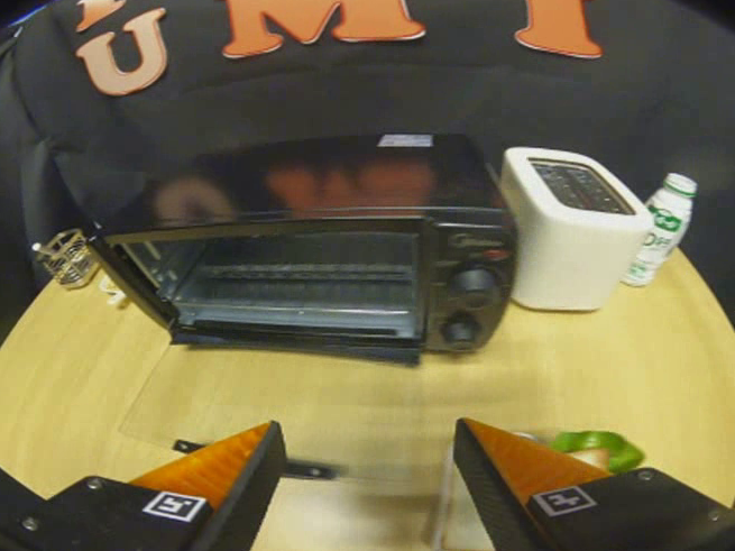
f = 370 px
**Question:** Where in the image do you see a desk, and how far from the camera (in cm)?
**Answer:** (358, 389), 33.6 cm

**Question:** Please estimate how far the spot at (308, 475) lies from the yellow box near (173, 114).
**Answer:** There isn't a yellow box in this view.

